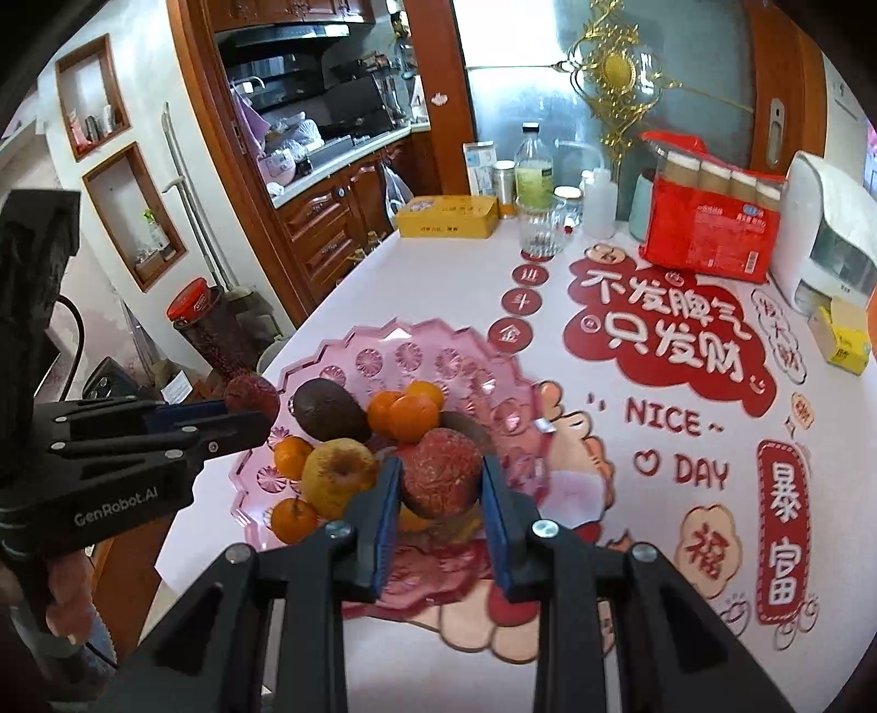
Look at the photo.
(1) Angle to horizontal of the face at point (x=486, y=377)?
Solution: About 49 deg.
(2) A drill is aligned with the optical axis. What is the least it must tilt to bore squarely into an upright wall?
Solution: About 46 deg.
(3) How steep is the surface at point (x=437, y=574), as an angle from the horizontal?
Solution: About 51 deg.
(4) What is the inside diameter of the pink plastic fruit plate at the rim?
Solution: About 25.9 cm.
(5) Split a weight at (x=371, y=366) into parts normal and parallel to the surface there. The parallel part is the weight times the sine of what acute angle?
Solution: About 45 deg.
